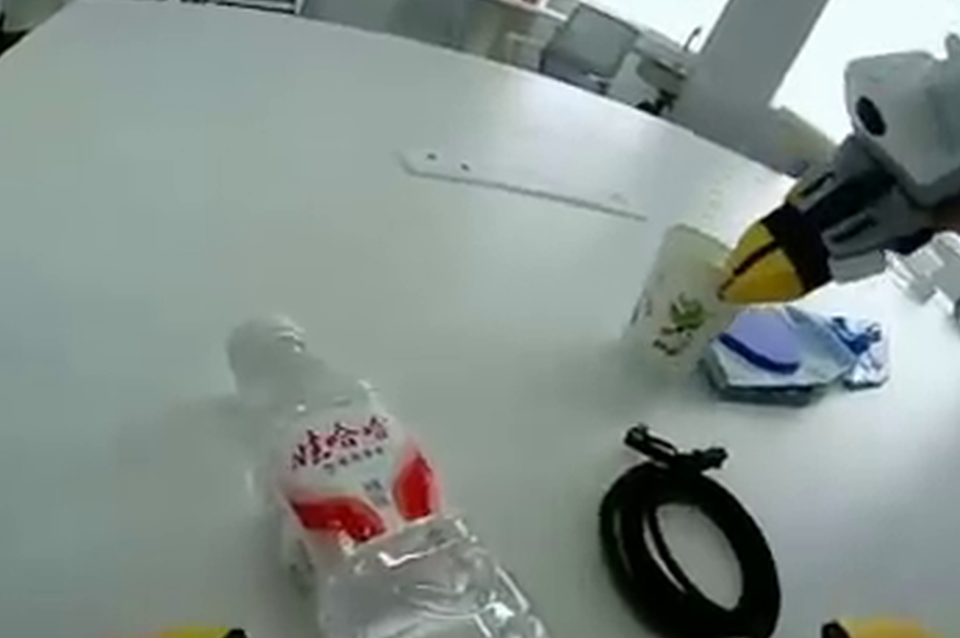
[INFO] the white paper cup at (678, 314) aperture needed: 5.9 centimeters
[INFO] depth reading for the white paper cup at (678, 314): 34.8 centimeters
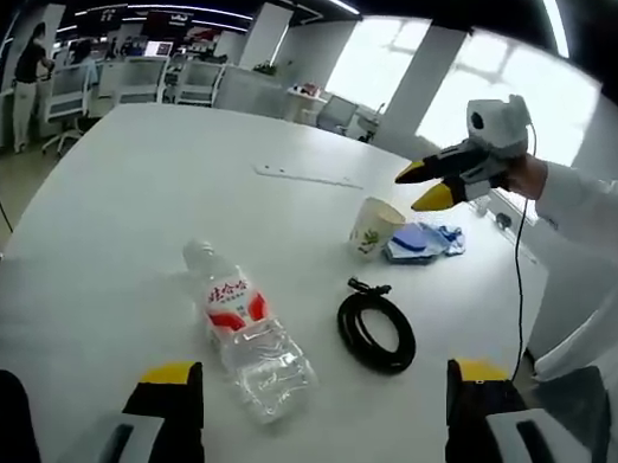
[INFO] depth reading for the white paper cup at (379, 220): 34.0 centimeters
